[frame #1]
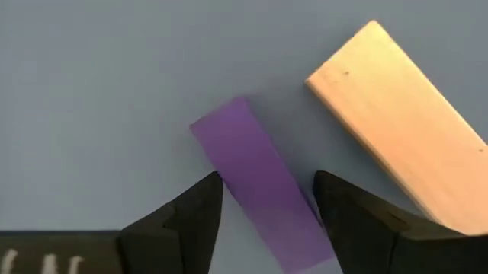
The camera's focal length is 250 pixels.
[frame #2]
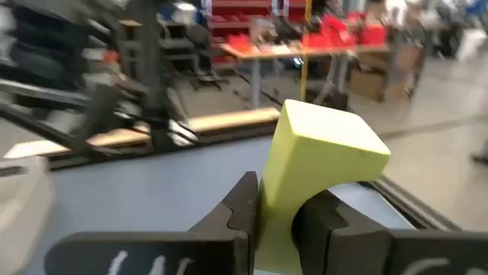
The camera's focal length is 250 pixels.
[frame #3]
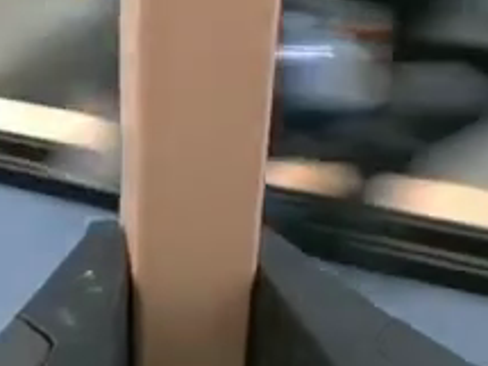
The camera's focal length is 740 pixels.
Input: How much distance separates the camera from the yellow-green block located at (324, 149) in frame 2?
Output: 6.8 cm
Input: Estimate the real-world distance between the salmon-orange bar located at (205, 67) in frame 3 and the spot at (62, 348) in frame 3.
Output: 3.1 cm
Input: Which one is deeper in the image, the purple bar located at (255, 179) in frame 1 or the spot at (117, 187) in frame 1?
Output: The spot at (117, 187) in frame 1
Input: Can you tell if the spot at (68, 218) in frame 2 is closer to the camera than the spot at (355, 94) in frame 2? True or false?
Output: True
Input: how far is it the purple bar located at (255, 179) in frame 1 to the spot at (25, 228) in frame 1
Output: 14.1 cm
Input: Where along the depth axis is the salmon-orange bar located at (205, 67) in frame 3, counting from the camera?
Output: 7.6 cm
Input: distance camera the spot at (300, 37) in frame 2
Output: 249.6 cm
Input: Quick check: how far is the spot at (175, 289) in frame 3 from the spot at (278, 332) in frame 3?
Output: 1.3 cm
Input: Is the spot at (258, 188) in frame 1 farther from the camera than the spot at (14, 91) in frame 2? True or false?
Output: False
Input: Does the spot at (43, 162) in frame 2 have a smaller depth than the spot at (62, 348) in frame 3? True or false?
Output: False
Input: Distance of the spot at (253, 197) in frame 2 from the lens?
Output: 7.7 cm
